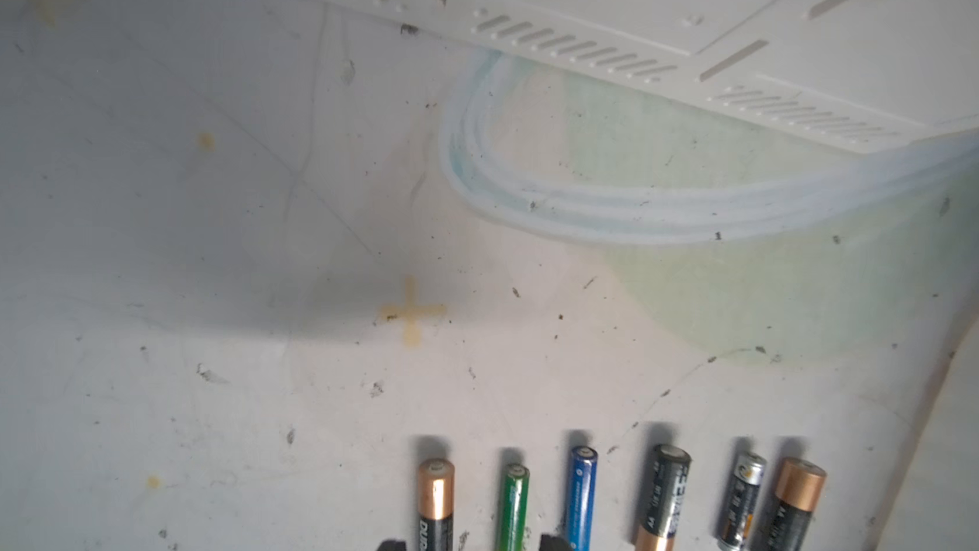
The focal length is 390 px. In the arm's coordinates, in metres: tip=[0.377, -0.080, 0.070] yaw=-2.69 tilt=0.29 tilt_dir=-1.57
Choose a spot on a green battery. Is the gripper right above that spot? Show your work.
Green battery: at (513, 495)
Where the gripper would land: (454, 423)
Error right in the image: about 0.022 m
Error up in the image: about -0.025 m
Image right, in the arm's axes = (cos(yaw), sin(yaw)) = (cos(-2.69), sin(-2.69)) = (-0.900, -0.436)
Image up, in the arm's axes = (-sin(yaw), cos(yaw)) = (0.436, -0.900)
Move = error right * image right + error up * image up = 0.022 * (-0.900, -0.436) + (-0.025) * (0.436, -0.900) = (-0.031, 0.013) m
New position = tip + move = (0.377, -0.080) + (-0.031, 0.013) = (0.346, -0.067) m
Length of the move = sqrt((-0.031)^2 + 0.013^2) = 0.034 m
Lined up (within 0.02 m)? 0.034 >= 0.02, so no
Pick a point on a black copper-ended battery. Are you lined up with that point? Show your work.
Black copper-ended battery: at (436, 470)
Where the gripper would land: (454, 423)
Error right in the image: about -0.007 m
Error up in the image: about -0.013 m
Image right, in the arm's axes = (cos(yaw), sin(yaw)) = (cos(-2.69), sin(-2.69)) = (-0.900, -0.436)
Image up, in the arm's axes = (-sin(yaw), cos(yaw)) = (0.436, -0.900)
Move = error right * image right + error up * image up = -0.007 * (-0.900, -0.436) + (-0.013) * (0.436, -0.900) = (0.001, 0.015) m
New position = tip + move = (0.377, -0.080) + (0.001, 0.015) = (0.378, -0.065) m
Length of the move = sqrt(0.001^2 + 0.015^2) = 0.015 m
Lined up (within 0.02 m)? 0.015 < 0.02, so yes
